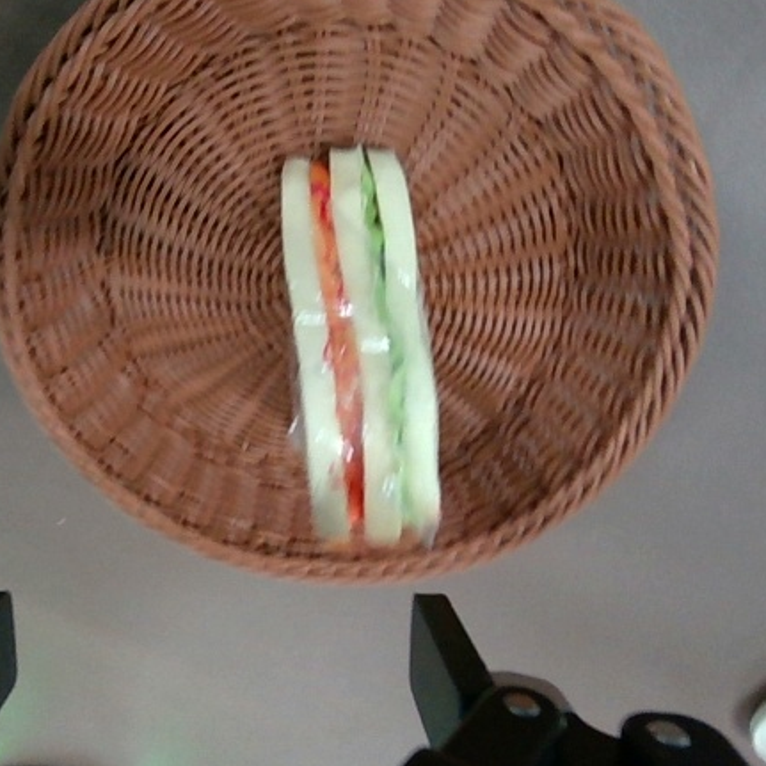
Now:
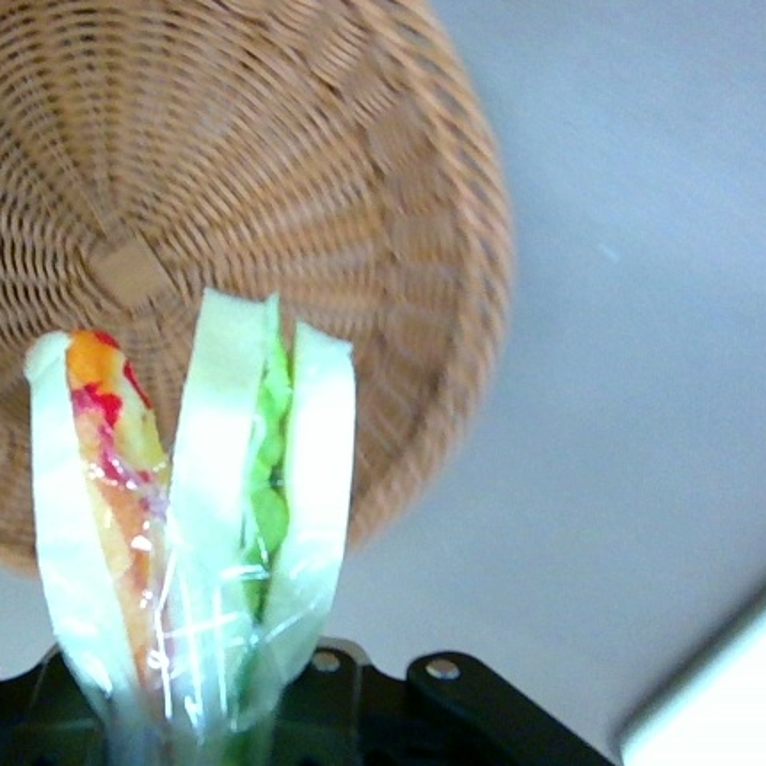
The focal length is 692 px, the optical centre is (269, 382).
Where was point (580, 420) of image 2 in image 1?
[739, 420]
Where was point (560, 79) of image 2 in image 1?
[758, 103]
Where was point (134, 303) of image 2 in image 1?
hidden
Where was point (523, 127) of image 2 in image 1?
[714, 149]
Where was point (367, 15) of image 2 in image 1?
[603, 67]
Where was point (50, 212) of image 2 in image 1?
[260, 236]
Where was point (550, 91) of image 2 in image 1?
[745, 115]
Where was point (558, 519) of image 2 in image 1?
[708, 510]
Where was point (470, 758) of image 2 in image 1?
on the gripper
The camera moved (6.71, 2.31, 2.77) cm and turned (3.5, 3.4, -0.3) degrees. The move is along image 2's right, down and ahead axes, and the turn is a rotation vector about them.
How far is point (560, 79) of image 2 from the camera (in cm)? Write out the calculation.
In image 1: (758, 103)
Lens distortion: small
Corrected for the turn = (758, 103) rotated by (-3.5, -3.4, 0.3) degrees = (690, 163)
Parallax in x = 690 - 560 = 130 px
Pixels from centre = 690 - 269 = 421 px
Depth = (focal length × move right - pixels from centre × move ahead) / parallax = (692 × 6.71 - 421 × 2.77) / 130 = (4643.32 - 1166.17) / 130 = 3477.15 / 130 = 26.7 cm
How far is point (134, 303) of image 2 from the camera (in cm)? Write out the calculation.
In image 1: hidden, so can't triangulate
Depth by eye ≈ 30.0 cm
